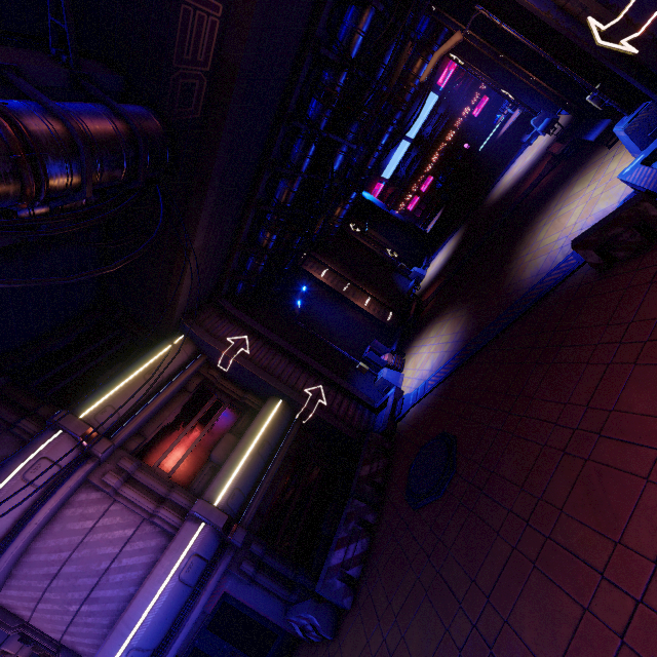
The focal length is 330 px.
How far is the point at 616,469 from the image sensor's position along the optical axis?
4633 millimetres

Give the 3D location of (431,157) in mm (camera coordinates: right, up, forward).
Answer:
(15821, 26211, 50375)

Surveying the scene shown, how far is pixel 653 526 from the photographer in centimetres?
389

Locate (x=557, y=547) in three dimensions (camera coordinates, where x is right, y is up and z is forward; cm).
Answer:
(329, -314, 471)

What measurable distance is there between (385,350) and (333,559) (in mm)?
9908

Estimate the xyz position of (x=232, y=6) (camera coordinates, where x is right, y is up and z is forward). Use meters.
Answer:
(-1.97, 6.59, 6.73)

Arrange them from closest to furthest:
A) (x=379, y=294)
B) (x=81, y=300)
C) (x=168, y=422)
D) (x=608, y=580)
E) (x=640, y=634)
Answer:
(x=640, y=634), (x=608, y=580), (x=168, y=422), (x=81, y=300), (x=379, y=294)

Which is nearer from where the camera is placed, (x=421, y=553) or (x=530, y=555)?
(x=530, y=555)

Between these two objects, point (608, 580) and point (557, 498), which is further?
point (557, 498)

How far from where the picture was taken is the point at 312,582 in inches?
396

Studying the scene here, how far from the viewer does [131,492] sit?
9.57 m

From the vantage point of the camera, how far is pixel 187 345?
12.9 metres

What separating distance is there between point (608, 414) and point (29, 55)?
42.0 feet

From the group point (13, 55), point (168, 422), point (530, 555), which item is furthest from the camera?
point (168, 422)

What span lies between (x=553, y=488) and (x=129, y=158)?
35.9 feet

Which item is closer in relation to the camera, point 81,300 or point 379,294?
point 81,300

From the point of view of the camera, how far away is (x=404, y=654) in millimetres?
5961

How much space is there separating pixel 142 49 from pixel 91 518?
12.3m

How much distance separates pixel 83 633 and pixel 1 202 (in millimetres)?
10743

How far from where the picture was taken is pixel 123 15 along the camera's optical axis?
7.78 metres

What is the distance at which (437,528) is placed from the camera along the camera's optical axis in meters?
7.18

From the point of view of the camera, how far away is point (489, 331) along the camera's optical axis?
10375mm

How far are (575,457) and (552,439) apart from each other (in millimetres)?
593
